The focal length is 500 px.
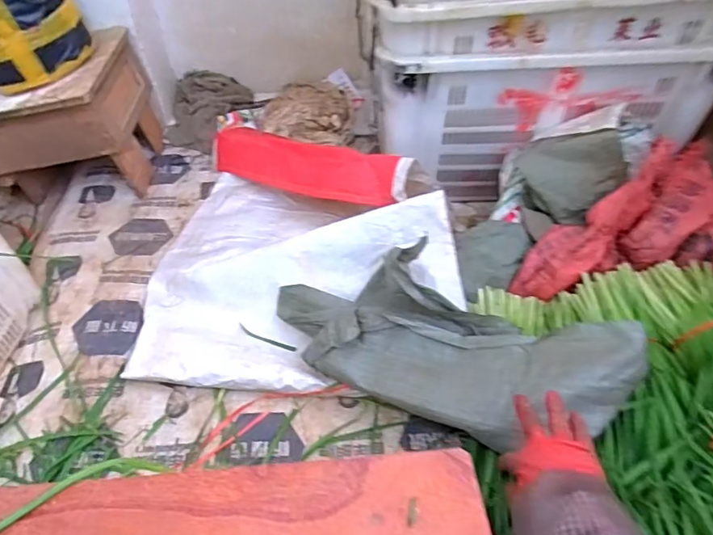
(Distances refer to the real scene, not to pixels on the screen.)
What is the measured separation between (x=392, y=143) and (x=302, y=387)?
52.7cm

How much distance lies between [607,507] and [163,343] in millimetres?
698

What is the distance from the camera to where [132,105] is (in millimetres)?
1128

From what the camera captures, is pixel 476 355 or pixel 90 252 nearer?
pixel 476 355

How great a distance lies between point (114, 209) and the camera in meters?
1.134

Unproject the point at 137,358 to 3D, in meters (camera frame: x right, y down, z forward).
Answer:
(-0.371, 0.154, 0.837)

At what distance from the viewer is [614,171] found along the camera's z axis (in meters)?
0.947

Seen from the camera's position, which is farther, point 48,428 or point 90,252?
point 90,252

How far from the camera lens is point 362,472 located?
0.418 m

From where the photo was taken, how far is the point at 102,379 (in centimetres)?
84.9

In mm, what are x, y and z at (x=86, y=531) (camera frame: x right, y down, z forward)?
(-208, 203, 380)

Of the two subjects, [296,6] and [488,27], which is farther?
[296,6]

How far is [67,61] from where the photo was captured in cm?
98.8

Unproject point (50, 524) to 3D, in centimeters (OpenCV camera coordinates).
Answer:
(-23.9, 20.1, 38.2)

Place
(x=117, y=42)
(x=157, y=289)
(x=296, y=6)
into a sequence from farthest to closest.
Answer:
1. (x=296, y=6)
2. (x=117, y=42)
3. (x=157, y=289)

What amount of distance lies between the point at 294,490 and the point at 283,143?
0.818 meters

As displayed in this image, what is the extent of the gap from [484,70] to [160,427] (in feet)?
2.701

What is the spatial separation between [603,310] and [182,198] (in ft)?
2.974

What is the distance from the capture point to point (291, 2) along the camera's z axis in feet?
4.364

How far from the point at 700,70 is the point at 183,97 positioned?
1.172 metres

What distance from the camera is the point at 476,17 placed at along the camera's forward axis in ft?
2.747

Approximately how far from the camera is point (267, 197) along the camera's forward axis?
1173 mm

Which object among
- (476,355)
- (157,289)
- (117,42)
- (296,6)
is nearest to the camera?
(476,355)
